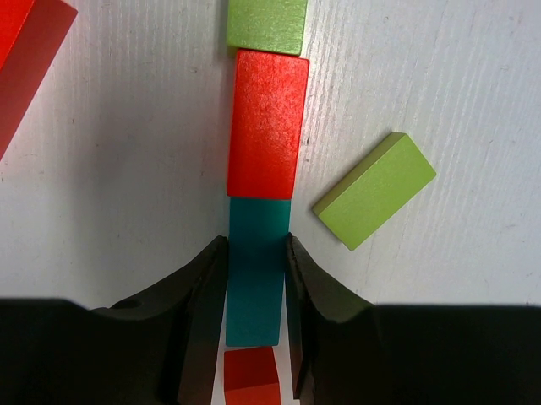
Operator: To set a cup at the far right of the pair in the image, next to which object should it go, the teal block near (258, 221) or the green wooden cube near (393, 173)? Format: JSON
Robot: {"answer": "the green wooden cube"}
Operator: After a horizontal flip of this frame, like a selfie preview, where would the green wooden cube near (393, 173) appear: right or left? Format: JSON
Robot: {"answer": "left"}
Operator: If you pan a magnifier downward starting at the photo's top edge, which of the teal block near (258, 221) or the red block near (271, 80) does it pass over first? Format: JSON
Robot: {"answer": "the red block"}
